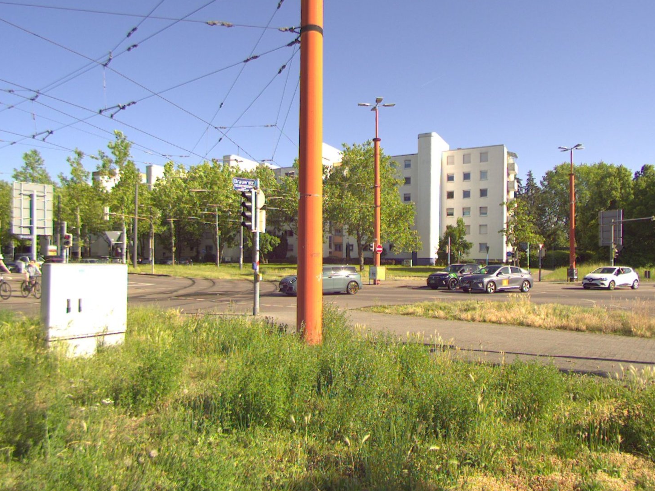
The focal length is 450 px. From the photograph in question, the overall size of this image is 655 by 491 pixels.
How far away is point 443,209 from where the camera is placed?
2889 inches

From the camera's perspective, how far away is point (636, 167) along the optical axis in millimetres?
77328

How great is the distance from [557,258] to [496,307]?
6088 cm

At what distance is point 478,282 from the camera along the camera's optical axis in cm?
2303

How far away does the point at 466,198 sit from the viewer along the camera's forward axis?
235 ft

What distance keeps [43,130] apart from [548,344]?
1556 cm

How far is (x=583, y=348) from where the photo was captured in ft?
24.9

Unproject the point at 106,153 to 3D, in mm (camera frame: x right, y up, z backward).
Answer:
(-22291, 8903, -45452)

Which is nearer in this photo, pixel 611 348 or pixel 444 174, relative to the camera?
pixel 611 348

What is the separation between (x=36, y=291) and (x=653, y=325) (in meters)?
11.8

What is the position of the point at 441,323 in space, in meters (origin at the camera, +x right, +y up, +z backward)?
(2.70, -1.77, -10.44)

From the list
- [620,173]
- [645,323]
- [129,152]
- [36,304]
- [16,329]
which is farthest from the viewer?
[620,173]

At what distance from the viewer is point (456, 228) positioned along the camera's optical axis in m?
72.2

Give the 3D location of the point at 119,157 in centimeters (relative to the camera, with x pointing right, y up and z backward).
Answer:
(-2064, 835, -4476)

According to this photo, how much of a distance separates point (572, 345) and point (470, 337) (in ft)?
5.71

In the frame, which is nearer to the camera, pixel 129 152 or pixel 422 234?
pixel 129 152

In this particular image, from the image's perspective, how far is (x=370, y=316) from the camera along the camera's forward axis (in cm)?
1175

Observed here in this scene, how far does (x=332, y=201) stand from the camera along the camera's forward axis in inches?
2065

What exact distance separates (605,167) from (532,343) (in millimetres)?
81268

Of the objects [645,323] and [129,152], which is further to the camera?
[129,152]

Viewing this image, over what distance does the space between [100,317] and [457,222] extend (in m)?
58.0

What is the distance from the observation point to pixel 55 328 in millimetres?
6591

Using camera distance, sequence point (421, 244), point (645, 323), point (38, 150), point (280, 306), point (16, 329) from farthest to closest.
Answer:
point (421, 244)
point (38, 150)
point (280, 306)
point (645, 323)
point (16, 329)
